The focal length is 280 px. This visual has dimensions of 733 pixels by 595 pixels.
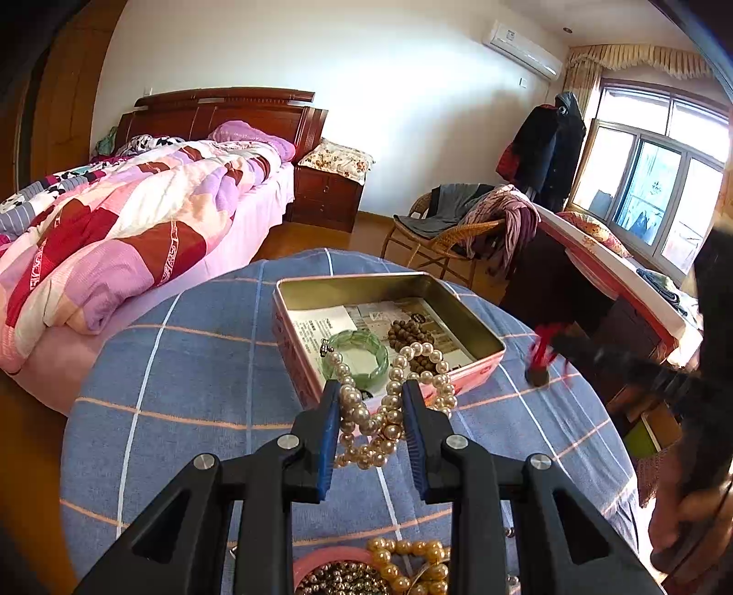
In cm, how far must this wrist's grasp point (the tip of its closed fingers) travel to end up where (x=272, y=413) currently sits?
10.9

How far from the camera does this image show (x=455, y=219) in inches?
54.48

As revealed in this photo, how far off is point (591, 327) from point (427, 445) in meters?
1.766

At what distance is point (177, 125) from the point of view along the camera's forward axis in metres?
1.526

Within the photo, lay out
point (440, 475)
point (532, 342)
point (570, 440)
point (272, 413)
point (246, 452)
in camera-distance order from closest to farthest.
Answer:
point (440, 475), point (246, 452), point (272, 413), point (570, 440), point (532, 342)

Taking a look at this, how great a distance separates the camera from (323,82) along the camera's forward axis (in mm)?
1689

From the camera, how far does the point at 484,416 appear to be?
24.7cm

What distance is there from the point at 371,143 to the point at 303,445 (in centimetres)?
249.0

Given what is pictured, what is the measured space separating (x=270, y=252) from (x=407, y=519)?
66.88 inches

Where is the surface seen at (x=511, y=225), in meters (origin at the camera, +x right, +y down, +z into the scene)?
(0.584, -0.371, 1.011)

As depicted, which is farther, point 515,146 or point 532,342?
point 515,146

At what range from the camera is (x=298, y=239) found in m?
1.869

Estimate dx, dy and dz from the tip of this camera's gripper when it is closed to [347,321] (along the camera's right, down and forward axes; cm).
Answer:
(-2.4, -2.8, 17.6)

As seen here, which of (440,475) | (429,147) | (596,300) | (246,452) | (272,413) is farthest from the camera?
(429,147)

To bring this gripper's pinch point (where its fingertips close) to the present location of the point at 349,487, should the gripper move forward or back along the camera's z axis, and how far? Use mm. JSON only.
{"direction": "forward", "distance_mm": 37}

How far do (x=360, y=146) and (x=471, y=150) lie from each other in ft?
3.345

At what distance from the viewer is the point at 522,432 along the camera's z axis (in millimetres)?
236

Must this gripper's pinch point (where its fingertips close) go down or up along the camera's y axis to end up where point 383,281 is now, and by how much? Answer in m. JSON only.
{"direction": "up", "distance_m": 0.075}

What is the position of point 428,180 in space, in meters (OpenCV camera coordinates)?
(0.528, -1.227, 2.304)

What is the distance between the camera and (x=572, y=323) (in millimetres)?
1505

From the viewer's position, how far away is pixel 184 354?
204 mm

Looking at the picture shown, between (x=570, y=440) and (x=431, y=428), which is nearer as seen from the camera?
(x=431, y=428)

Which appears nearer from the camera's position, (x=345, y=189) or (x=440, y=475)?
(x=440, y=475)

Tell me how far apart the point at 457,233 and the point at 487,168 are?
1.736m

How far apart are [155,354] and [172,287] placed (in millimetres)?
399

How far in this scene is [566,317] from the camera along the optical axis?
1461mm

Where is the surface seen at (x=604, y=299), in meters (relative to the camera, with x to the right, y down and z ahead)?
(1.191, -0.084, 1.057)
